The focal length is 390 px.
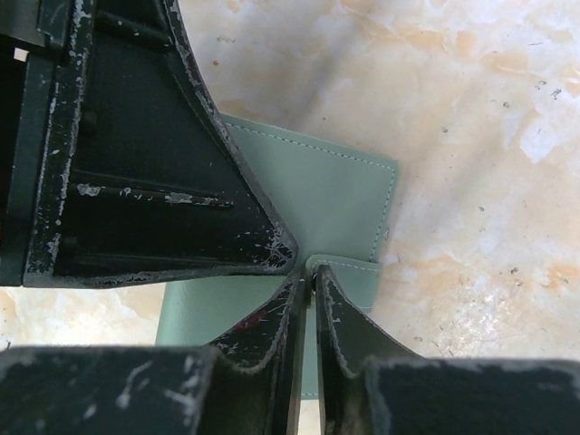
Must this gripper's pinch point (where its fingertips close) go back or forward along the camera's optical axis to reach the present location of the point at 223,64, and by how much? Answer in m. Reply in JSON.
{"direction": "forward", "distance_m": 0.033}

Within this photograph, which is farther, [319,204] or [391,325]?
[391,325]

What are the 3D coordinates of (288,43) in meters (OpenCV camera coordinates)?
(0.000, -0.077, 0.174)

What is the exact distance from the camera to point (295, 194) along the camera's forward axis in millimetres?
139

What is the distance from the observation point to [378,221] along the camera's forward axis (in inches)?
6.14

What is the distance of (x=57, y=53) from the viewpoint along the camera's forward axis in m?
0.080

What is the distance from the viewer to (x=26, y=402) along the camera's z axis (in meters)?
0.032

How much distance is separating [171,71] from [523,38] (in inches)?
5.46

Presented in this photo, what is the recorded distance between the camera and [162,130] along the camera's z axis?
0.345 ft

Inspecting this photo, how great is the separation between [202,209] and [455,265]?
106 mm

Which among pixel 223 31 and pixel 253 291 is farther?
pixel 223 31

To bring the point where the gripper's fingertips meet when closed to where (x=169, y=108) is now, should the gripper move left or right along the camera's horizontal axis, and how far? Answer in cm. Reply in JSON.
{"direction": "left", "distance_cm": 3.8}

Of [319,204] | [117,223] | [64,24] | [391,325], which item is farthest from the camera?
[391,325]

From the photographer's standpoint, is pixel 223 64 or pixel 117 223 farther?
pixel 223 64

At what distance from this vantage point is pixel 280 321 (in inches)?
3.62

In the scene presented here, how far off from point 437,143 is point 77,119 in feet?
0.428

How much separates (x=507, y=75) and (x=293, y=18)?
94 millimetres

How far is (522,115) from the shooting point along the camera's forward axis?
0.152 metres

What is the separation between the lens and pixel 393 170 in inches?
6.02

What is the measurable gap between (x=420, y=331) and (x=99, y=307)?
6.09 inches

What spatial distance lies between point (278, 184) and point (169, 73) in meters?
0.050

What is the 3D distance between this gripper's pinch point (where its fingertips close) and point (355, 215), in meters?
0.029

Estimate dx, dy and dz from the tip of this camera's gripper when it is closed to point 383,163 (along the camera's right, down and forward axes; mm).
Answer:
(30, -42, 2)

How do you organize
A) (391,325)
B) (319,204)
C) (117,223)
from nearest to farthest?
(117,223)
(319,204)
(391,325)

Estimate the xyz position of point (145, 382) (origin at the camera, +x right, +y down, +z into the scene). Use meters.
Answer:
(-0.012, 0.013, 0.032)

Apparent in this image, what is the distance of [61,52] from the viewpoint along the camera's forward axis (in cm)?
8.0

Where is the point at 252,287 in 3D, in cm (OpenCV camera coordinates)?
(-1.3, 2.5, 14.3)
